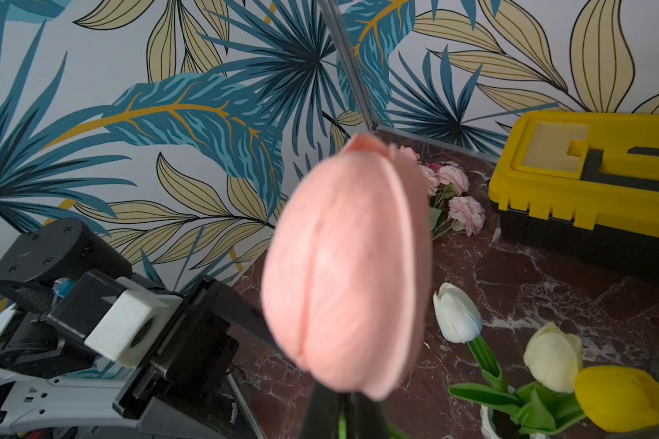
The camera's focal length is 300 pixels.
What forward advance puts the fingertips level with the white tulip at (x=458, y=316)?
0.116 meters.
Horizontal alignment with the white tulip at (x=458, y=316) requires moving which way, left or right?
Right.
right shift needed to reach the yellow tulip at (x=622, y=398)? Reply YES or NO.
YES.
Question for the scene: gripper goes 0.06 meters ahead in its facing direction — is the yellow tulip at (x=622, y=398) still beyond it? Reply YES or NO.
NO.
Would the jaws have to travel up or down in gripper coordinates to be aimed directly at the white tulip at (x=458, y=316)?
Down.
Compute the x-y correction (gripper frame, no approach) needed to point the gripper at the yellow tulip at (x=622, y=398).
Right by 0.164 meters, then down by 0.088 meters.
